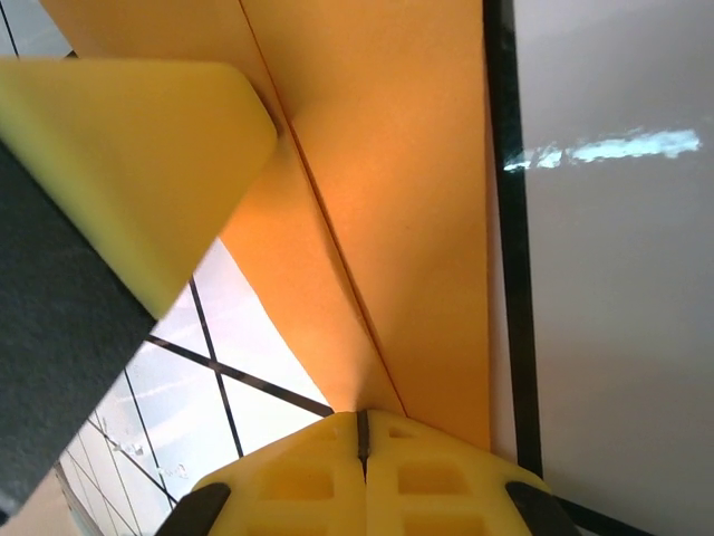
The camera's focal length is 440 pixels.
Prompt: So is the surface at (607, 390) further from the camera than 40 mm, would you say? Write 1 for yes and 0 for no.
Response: 1

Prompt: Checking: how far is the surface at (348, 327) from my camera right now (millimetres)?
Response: Roughly 86 mm

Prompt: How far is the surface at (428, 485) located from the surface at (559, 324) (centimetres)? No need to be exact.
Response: Roughly 3 cm

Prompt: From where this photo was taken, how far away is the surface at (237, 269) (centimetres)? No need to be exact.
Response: Roughly 11 cm

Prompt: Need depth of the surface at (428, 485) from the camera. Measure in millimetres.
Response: Roughly 72 mm

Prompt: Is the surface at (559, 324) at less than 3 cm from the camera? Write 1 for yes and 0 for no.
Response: 0

